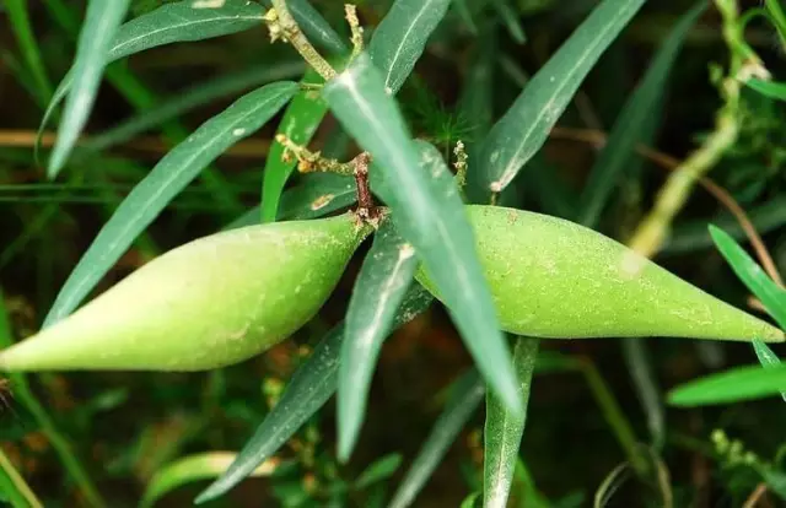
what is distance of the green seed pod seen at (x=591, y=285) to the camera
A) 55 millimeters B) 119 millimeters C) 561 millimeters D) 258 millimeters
D
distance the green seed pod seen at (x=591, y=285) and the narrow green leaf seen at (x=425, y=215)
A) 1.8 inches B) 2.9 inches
A
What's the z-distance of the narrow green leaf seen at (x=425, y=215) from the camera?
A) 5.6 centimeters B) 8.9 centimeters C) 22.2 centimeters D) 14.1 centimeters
C
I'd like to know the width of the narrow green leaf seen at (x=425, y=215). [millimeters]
10 millimeters
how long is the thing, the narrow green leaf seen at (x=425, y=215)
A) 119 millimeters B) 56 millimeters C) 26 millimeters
B
